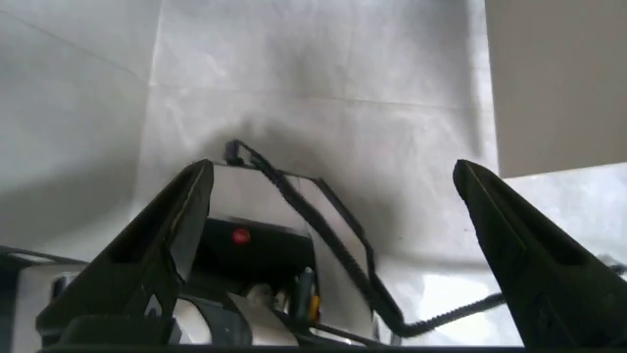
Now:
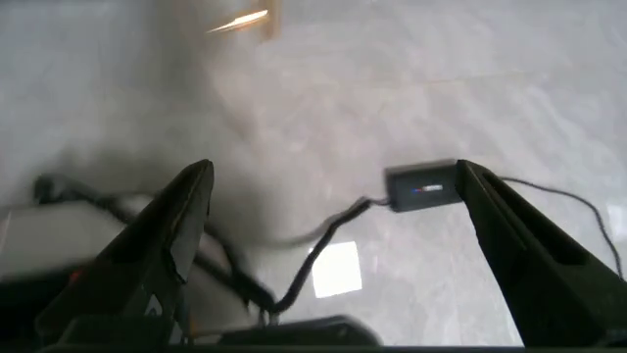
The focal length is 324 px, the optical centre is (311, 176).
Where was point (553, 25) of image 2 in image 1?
out of view
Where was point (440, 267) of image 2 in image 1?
out of view
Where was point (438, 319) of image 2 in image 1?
out of view
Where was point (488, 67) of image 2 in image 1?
out of view
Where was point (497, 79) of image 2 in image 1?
out of view
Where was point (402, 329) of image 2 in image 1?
out of view
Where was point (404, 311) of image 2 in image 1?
out of view
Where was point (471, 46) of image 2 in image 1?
out of view
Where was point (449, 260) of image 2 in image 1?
out of view
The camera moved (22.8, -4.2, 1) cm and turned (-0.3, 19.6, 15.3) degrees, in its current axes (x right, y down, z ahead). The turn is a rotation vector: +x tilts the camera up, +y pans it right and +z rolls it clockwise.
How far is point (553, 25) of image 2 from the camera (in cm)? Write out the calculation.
In image 1: out of view, so can't triangulate
Depth ≈ 88.6 cm
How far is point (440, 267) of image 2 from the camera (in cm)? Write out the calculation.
In image 1: out of view, so can't triangulate
Depth ≈ 83.6 cm
